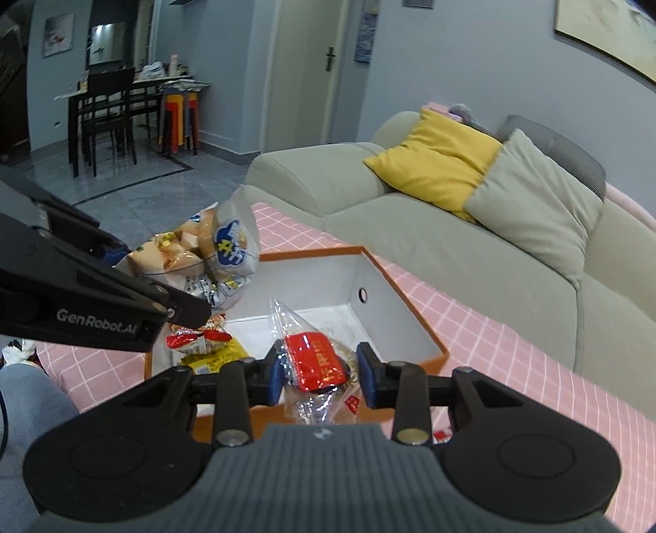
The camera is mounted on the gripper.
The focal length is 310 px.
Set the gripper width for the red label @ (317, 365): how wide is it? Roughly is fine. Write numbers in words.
Seventeen millimetres.

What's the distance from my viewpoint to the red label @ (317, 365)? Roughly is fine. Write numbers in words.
One hundred seventeen millimetres.

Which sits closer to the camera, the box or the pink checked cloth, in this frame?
The pink checked cloth.

